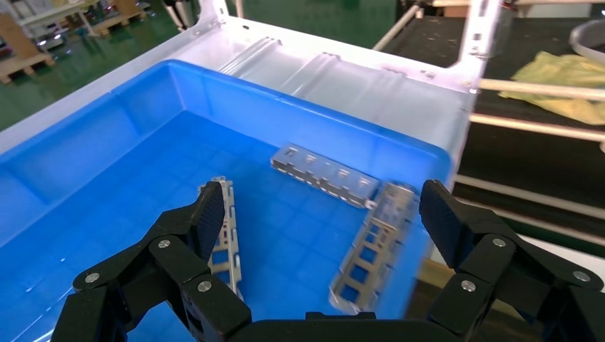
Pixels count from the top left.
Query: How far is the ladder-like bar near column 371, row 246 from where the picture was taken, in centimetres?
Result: about 27.6 centimetres
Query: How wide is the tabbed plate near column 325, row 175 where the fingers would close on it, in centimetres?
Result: about 3.6 centimetres
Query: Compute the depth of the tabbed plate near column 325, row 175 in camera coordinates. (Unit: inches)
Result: about 12.8 inches
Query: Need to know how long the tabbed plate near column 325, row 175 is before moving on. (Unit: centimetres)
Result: about 11.7 centimetres
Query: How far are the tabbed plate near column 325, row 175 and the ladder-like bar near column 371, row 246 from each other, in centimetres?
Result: about 8.9 centimetres
